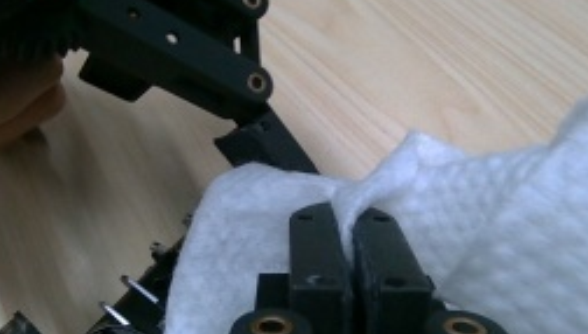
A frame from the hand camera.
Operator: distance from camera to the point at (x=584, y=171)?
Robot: Approximately 8.2 centimeters
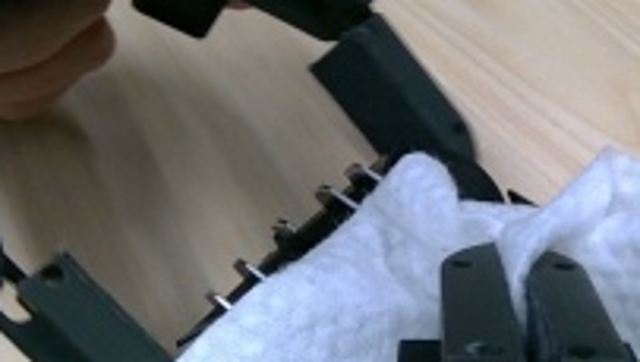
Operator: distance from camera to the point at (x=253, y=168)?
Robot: Approximately 19.7 centimeters
